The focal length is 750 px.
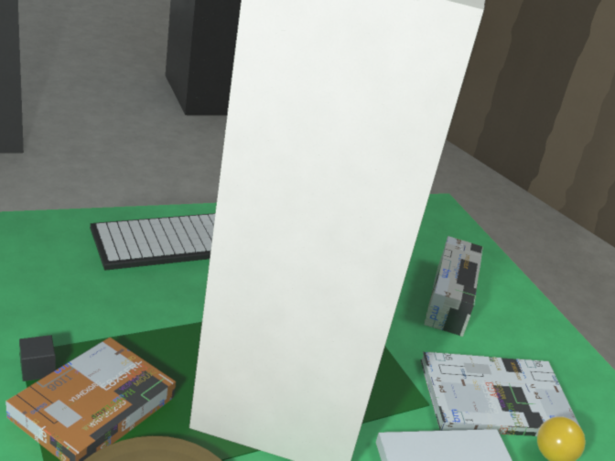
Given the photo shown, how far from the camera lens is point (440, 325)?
4.212 ft

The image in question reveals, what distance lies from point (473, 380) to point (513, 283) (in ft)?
1.14

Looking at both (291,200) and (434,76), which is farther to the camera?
(291,200)

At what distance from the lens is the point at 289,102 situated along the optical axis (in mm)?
745

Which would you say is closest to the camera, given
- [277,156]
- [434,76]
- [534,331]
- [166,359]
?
[434,76]

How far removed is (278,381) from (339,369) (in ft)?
0.28

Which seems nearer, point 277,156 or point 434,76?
point 434,76

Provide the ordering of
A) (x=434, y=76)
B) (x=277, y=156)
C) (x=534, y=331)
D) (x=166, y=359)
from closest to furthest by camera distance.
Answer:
1. (x=434, y=76)
2. (x=277, y=156)
3. (x=166, y=359)
4. (x=534, y=331)

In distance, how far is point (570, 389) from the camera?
3.984ft

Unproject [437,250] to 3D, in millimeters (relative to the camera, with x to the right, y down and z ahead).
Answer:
(265, 40, 1508)

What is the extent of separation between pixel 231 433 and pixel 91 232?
0.52 meters

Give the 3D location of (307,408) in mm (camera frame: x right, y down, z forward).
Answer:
(1, 225, 944)

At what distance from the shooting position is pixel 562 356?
128.4 centimetres

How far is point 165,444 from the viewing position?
96.1cm

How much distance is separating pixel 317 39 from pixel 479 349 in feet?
2.40

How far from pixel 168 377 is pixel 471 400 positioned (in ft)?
1.49

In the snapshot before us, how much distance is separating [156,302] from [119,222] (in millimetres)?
216

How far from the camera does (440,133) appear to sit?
72.0 centimetres

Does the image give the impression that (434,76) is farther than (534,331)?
No

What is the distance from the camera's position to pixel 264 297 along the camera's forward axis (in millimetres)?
874

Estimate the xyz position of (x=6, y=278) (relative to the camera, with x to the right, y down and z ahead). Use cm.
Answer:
(-48.1, 7.7, 121.6)

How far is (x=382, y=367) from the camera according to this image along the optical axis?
1180mm

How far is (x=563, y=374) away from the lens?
4.078 feet
